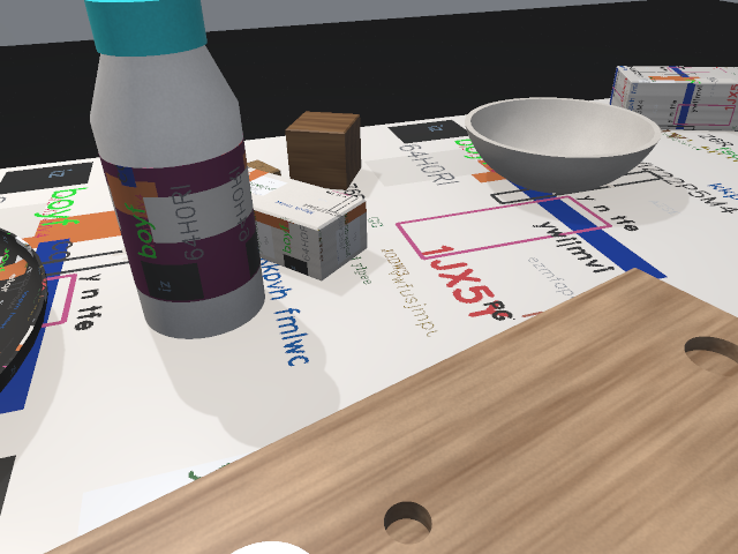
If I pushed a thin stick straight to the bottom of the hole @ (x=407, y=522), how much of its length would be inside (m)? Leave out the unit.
0.006
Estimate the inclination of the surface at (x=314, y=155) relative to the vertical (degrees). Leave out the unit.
0
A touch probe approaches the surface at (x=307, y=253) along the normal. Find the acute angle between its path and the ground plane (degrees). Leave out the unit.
0
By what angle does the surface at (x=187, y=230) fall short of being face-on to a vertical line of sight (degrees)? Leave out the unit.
90
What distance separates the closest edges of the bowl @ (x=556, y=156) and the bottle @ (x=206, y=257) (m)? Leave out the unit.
0.121
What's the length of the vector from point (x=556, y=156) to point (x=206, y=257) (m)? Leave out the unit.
0.156
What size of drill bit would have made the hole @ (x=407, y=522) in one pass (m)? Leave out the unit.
0.010
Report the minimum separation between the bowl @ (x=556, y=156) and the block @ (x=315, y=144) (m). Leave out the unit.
0.054
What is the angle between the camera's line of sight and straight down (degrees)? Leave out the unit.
58
